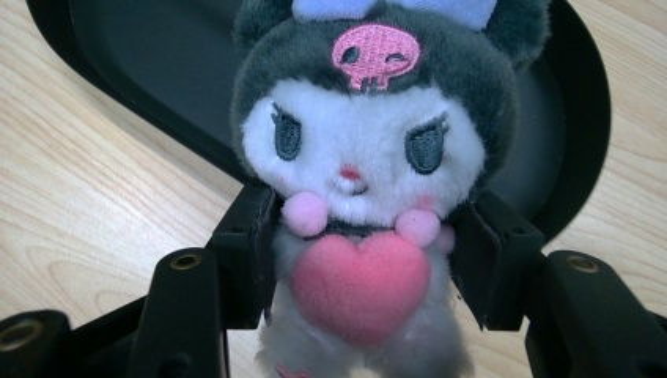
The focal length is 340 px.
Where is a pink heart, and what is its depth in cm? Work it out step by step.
Location: (357, 284)
Opposite edges: (304, 252), (414, 309)
Span in the image = √((414 − 304)² + (309 − 252)²) = 124 px
True span ≈ 2.7 cm
Depth = focal length × true span ÷ span in the image = 340 × 2.7 ÷ 124 = 7.4 cm
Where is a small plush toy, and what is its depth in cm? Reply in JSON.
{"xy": [373, 106], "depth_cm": 6.9}
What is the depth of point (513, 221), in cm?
7.5
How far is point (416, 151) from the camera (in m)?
0.07
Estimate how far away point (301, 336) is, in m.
0.08
